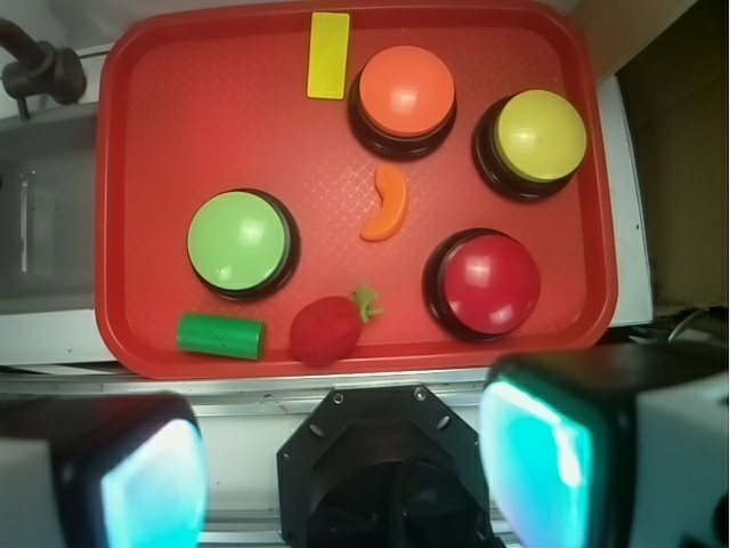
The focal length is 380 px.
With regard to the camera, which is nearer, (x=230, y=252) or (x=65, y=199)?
(x=230, y=252)

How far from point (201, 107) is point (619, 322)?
38.7 centimetres

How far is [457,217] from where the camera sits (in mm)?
300

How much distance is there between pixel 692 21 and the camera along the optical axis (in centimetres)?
23.7

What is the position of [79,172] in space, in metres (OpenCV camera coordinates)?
(-0.241, -0.096, 0.323)

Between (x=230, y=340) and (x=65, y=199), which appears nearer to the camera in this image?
(x=230, y=340)

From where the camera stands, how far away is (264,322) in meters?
0.28

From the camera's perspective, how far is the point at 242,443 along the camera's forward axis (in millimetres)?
286

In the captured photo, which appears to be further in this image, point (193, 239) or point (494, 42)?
point (494, 42)

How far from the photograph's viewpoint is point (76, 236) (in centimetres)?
31.6

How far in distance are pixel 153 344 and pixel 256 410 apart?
97mm

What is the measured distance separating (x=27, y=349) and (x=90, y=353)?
5.9 cm

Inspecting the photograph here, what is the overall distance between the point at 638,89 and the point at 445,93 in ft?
0.60

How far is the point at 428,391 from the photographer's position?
0.27m

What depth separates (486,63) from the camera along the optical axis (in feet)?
1.02

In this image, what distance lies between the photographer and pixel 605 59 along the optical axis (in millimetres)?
292

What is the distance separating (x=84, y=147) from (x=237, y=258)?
19.9cm

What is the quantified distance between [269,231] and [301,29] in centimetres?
18.3

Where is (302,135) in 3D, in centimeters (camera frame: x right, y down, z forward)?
(-3.6, -11.7, 30.3)

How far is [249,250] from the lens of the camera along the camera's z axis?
265 millimetres

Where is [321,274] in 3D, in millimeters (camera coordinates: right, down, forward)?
(-20, -4, 296)
